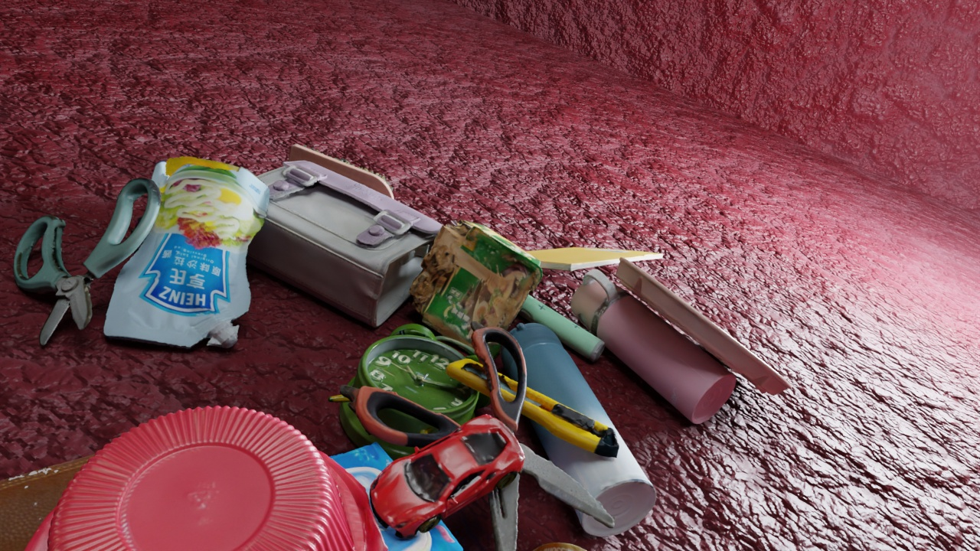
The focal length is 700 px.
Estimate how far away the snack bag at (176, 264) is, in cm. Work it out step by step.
Edges: (205, 159), (171, 346)
Actual size parallel to the image plane ≈ 17.3 cm
Size in pixels = sqrt((205 - 171)^2 + (346 - 159)^2) = 190 px
Depth = focal length * actual size / size in pixels = 700 * 17.3 / 190 = 63.7 cm
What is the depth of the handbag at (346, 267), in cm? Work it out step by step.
Edges: (259, 176), (422, 261)
Actual size parallel to the image plane ≈ 19.8 cm
Size in pixels = sqrt((422 - 259)^2 + (261 - 176)^2) = 184 px
Depth = focal length * actual size / size in pixels = 700 * 19.8 / 184 = 75.3 cm
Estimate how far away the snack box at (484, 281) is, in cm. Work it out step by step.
Edges: (504, 237), (441, 334)
Actual size parallel to the image plane ≈ 12.3 cm
Size in pixels = sqrt((504 - 441)^2 + (334 - 237)^2) = 116 px
Depth = focal length * actual size / size in pixels = 700 * 12.3 / 116 = 74.2 cm
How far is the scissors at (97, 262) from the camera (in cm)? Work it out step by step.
Edges: (13, 265), (161, 203)
Actual size parallel to the image plane ≈ 13.8 cm
Size in pixels = sqrt((161 - 13)^2 + (265 - 203)^2) = 160 px
Depth = focal length * actual size / size in pixels = 700 * 13.8 / 160 = 60.4 cm
